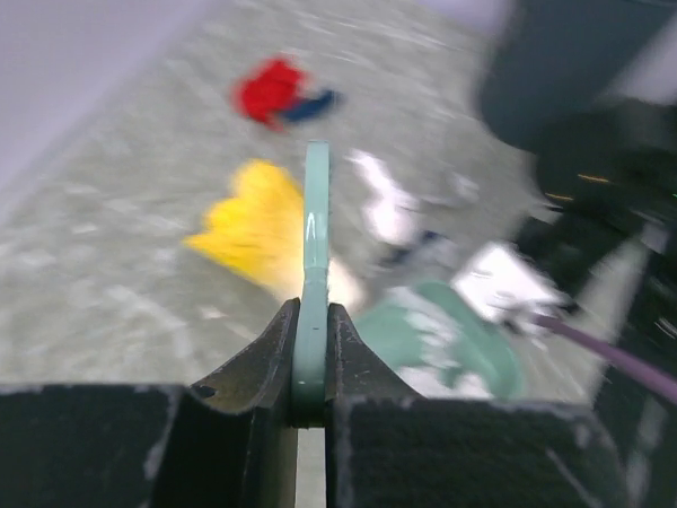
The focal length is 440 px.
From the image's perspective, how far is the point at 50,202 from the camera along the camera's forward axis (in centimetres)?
54.4

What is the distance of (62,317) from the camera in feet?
1.608

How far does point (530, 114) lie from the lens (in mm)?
573

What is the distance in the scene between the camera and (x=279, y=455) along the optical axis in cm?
6.3

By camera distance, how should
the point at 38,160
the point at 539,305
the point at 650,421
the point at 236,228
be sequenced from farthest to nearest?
the point at 38,160 > the point at 650,421 > the point at 236,228 > the point at 539,305

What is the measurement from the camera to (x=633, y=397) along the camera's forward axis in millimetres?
498

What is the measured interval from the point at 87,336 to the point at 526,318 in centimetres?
45.0

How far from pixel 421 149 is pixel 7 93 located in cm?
51.5

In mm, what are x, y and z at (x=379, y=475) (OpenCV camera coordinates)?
(3, 16, 31)

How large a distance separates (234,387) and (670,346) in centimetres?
61.8

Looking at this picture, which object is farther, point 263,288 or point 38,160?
point 38,160

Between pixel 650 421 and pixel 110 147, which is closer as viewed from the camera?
pixel 650 421

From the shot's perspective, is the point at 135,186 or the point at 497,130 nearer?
the point at 135,186

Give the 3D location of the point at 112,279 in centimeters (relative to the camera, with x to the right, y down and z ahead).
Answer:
(-26.5, 3.0, 51.2)

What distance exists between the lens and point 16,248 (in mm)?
518

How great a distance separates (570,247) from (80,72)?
2.035ft

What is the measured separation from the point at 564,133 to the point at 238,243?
0.309 meters

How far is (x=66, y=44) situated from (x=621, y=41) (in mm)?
637

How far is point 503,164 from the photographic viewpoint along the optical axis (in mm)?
617

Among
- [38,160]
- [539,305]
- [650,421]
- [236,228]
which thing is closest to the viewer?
[539,305]

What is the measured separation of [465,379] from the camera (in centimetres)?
43.4

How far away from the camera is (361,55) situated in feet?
2.221

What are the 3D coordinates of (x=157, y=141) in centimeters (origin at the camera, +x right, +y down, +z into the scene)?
(-24.3, -15.1, 59.1)
